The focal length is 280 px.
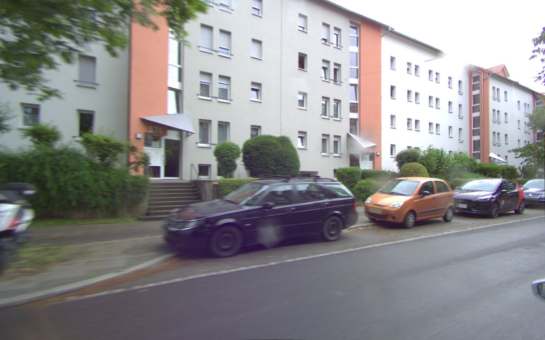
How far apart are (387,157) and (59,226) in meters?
24.4

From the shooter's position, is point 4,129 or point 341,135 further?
point 341,135

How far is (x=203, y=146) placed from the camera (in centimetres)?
1599

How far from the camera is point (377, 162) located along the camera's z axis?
22265mm

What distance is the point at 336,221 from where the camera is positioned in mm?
6764

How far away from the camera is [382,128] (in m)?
25.5

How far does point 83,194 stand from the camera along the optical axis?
31.5 ft

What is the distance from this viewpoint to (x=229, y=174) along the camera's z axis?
13763 millimetres

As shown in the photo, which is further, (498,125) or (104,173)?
(498,125)

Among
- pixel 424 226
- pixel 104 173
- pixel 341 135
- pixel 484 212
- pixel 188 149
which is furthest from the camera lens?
pixel 341 135

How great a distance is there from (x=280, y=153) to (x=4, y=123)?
12449 mm

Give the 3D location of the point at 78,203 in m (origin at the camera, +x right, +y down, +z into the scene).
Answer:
(-6.85, 1.05, 9.75)

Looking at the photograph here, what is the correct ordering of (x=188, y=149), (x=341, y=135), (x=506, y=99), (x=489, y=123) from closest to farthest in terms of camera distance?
(x=188, y=149) → (x=341, y=135) → (x=489, y=123) → (x=506, y=99)

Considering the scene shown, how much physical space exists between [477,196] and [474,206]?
442 millimetres

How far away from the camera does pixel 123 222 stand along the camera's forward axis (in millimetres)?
9766

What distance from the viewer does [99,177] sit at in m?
10.00

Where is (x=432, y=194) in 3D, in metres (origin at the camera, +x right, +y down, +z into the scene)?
(5.18, 0.71, 9.19)

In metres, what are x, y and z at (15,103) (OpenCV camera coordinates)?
(-11.72, -2.98, 12.63)

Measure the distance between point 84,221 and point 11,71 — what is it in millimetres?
5490

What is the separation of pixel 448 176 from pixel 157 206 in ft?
74.0

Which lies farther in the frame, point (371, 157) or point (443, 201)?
point (371, 157)

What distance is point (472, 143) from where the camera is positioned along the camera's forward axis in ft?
112

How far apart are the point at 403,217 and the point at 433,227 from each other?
0.82 meters
